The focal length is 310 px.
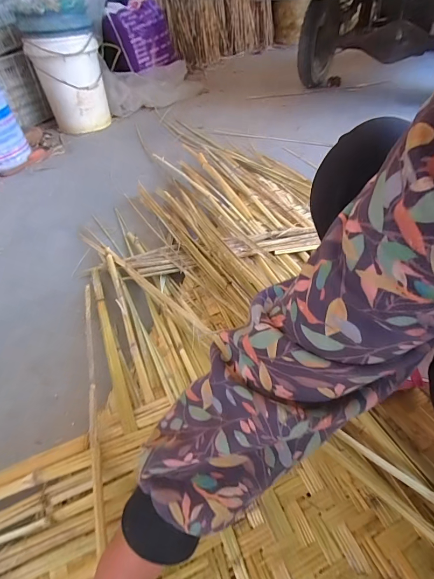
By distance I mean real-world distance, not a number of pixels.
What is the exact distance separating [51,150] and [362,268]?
1.59 meters

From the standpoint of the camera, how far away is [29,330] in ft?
2.15

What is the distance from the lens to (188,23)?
2255mm

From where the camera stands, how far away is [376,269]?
151mm

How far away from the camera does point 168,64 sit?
1.89 metres

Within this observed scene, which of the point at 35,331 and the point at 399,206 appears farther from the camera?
the point at 35,331

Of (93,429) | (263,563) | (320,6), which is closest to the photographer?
(263,563)

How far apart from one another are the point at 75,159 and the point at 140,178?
0.34m

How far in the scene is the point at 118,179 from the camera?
116.4 cm

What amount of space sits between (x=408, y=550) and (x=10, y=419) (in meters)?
0.61

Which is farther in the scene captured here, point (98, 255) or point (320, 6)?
point (320, 6)

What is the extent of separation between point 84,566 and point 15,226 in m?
0.95

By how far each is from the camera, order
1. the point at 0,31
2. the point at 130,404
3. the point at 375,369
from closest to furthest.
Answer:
the point at 375,369 < the point at 130,404 < the point at 0,31

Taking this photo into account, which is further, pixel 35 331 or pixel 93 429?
pixel 35 331

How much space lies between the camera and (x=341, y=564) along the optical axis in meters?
0.36

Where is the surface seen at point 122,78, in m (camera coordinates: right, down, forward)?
(-0.542, -1.205, 1.760)

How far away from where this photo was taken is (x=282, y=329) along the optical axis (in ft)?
0.68

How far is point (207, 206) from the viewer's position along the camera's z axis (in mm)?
896

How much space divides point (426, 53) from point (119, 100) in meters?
1.70

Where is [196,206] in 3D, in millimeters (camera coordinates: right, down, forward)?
(-63, -251, 927)

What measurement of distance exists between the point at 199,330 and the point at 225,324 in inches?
2.38

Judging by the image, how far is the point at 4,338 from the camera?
648 mm

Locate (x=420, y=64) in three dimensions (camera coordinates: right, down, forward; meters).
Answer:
(1.125, -1.241, 1.695)
